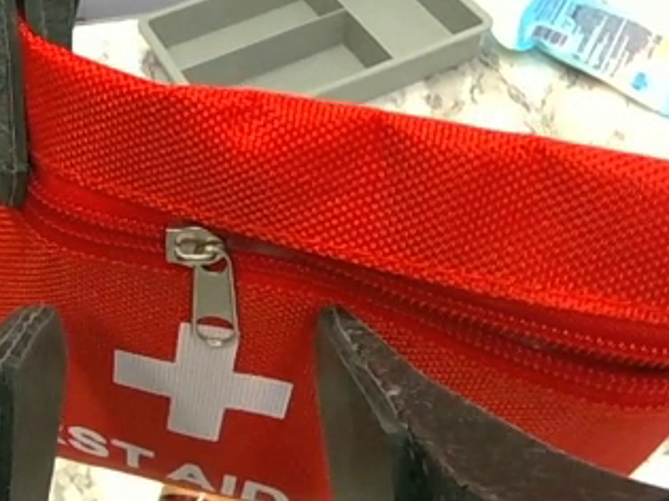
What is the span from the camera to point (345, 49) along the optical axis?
2.158ft

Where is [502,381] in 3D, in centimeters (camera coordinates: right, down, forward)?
(2.6, 2.0, 13.5)

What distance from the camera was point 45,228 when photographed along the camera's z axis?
14.3cm

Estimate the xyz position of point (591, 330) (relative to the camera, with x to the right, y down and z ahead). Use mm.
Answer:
(36, 11, 125)

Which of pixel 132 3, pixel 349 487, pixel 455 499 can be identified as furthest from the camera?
pixel 132 3

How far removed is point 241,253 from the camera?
0.14m

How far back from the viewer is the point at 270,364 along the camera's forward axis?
150 mm

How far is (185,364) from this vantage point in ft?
0.50

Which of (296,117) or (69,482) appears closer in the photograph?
(296,117)

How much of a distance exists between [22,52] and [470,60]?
56.2 cm

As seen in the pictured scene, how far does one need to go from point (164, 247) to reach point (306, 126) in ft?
0.11

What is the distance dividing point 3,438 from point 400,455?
1.90 inches

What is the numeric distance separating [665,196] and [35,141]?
0.316 ft

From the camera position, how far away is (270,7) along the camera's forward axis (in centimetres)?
68.1

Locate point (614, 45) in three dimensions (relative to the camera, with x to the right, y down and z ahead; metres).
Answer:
(0.208, -0.154, 0.651)

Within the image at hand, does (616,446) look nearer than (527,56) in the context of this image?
Yes

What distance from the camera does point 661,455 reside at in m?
0.48

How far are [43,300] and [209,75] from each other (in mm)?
489

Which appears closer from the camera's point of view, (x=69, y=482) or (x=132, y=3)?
(x=69, y=482)

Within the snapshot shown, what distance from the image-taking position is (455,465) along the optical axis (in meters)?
0.08

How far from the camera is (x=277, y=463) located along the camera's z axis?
0.16 meters

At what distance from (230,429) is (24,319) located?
5.0 cm

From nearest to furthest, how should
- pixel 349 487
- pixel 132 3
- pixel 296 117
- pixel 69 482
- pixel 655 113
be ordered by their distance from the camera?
pixel 349 487 < pixel 296 117 < pixel 69 482 < pixel 655 113 < pixel 132 3
